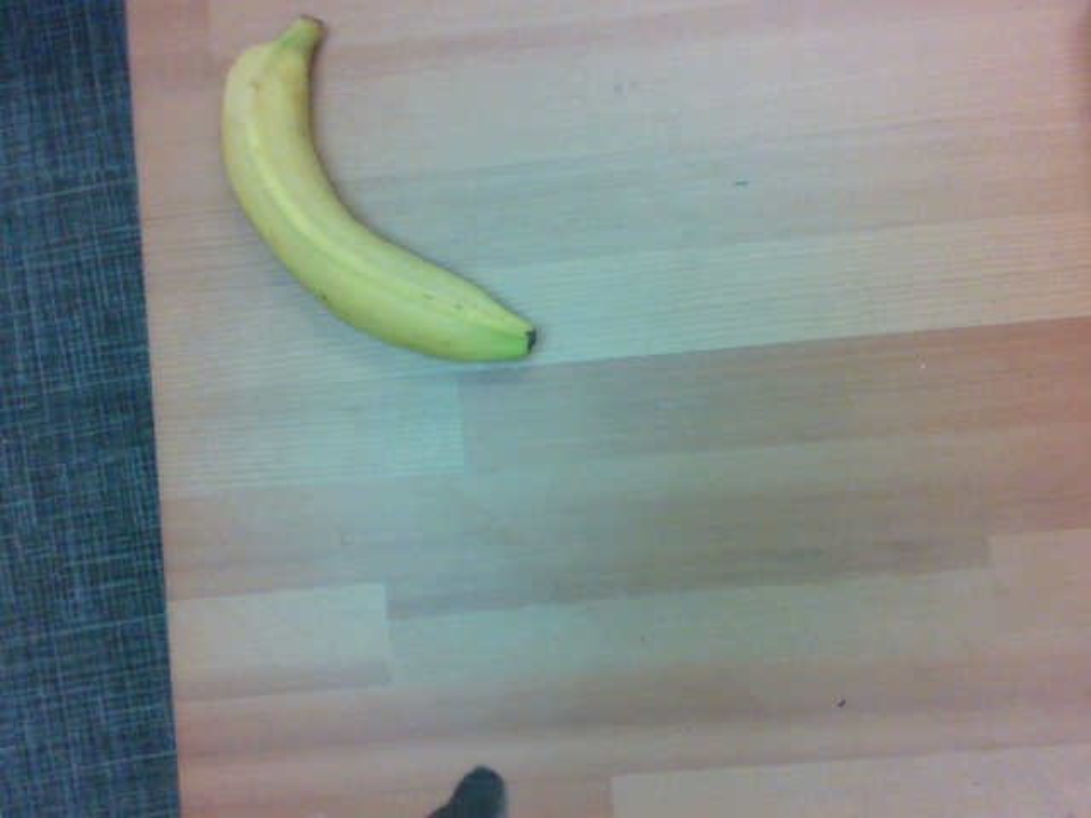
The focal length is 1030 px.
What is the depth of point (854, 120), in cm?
42.7
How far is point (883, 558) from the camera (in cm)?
41.8
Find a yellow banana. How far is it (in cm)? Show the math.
Pixel: (352, 258)
Endpoints: (239, 57), (452, 360)
Span in pixels = √((452 - 239)² + (360 - 57)²) = 370 px
Physical span ≈ 15.5 cm
Depth = focal length × physical span / span in pixels = 1030 × 15.5 / 370 = 43.1 cm
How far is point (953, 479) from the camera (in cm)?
41.7
